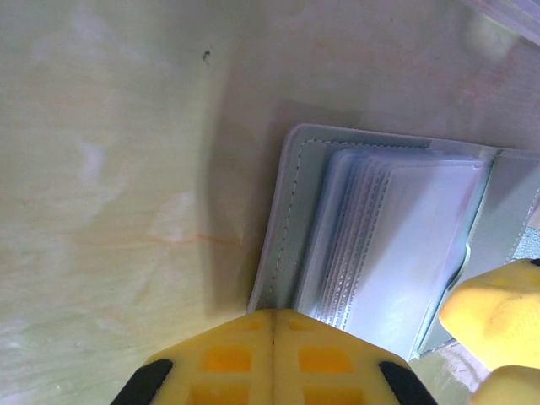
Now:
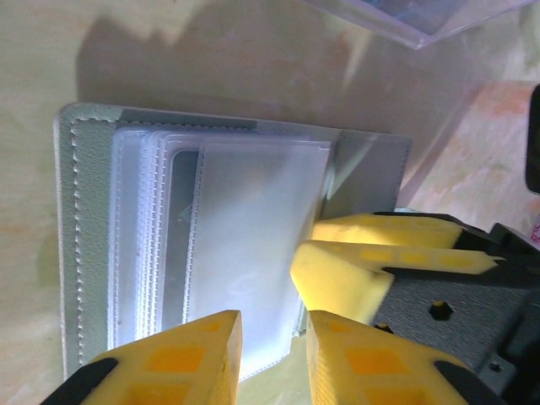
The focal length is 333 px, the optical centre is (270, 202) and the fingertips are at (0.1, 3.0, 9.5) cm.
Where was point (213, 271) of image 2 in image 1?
[376, 294]
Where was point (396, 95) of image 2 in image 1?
out of view
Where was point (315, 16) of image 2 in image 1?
[494, 31]
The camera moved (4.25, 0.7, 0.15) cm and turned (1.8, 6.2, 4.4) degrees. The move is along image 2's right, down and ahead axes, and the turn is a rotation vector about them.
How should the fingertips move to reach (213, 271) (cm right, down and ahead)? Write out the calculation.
Same point in image 1: (376, 294)
Lens distortion: small
Corrected for the turn = (376, 294) rotated by (-1.8, -6.2, -4.4) degrees = (345, 296)
Shift in x = 345 - 213 = 132 px
Pixels from centre = 345 - 270 = 75 px
Depth = (focal length * move right - pixels from centre * move ahead) / shift = (333 * 4.25 - 75 * 0.15) / 132 = (1415.25 - 11.25) / 132 = 1404 / 132 = 10.6 cm
Right of the camera = (x - centre x) * depth / focal length = (213 - 270) * 10.6 / 333 = -1.8 cm
Down from the camera = (y - centre y) * depth / focal length = (271 - 202) * 10.6 / 333 = 2.2 cm
Offset = (right, down, depth) - fingertips = (-1.8, 2.2, 10.6) - (0.1, 3.0, 9.5) = (-1.9, -0.8, 1.1) cm
Between the fingers? maybe
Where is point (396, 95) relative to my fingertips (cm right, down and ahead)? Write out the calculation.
Same point in image 1: out of view, so can't triangulate
Depth ~ 16.3 cm
Right of the camera = (x - centre x) * depth / focal length = (396 - 270) * 16.3 / 333 = 6.2 cm
Down from the camera = (y - centre y) * depth / focal length = (95 - 202) * 16.3 / 333 = -5.2 cm
Offset = (right, down, depth) - fingertips = (6.2, -5.2, 16.3) - (0.1, 3.0, 9.5) = (6.1, -8.2, 6.8) cm
Between the fingers? no
